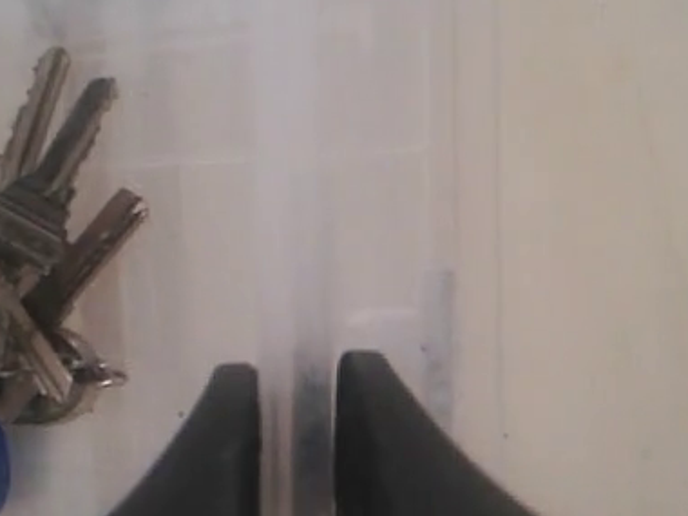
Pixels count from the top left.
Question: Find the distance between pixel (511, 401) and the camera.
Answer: 32 centimetres.

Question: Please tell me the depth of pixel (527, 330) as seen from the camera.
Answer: 31 centimetres.

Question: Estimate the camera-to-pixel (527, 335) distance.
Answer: 31 centimetres.

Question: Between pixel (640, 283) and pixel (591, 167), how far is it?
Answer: 4 centimetres.

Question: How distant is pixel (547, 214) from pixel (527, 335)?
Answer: 4 centimetres.

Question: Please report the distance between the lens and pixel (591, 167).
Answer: 30 centimetres.

